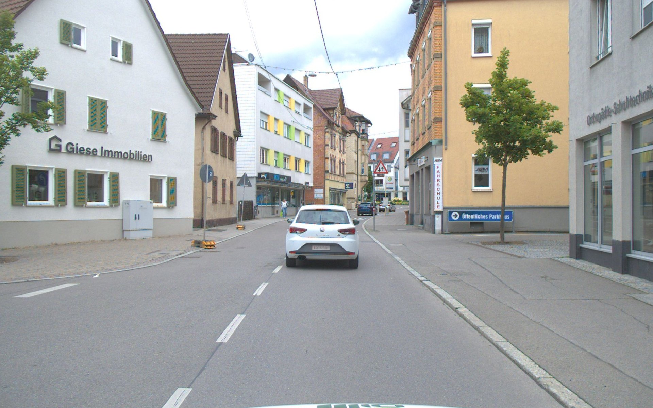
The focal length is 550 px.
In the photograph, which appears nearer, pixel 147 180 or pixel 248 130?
pixel 147 180

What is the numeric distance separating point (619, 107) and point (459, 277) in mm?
4665

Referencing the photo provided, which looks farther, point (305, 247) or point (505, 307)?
point (305, 247)

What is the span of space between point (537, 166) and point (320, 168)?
47.5m

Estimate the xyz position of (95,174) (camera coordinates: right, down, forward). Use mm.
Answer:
(-8402, -882, 19552)

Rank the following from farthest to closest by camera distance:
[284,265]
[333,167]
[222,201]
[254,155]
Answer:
1. [333,167]
2. [254,155]
3. [222,201]
4. [284,265]

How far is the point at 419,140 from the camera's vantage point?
32.7 m

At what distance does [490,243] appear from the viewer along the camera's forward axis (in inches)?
754

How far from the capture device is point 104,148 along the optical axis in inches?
781

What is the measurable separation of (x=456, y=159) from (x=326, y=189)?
45.8m

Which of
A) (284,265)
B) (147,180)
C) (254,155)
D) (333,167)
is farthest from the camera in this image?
(333,167)

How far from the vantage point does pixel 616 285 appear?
380 inches

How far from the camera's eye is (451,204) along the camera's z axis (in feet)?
87.9

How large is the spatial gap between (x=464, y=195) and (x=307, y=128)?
3851 cm

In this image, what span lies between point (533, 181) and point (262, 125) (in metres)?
28.8

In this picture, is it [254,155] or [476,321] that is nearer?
[476,321]

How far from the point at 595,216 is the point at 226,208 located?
24.3 m

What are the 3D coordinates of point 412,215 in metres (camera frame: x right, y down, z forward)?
(5.32, 0.90, 36.30)

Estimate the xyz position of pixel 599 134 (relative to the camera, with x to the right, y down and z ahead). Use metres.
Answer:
(6.28, -1.48, 12.89)

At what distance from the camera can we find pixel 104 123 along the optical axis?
1979 centimetres

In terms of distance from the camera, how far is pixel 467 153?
26711mm

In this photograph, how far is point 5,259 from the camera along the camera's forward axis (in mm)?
14219

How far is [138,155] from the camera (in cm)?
2116
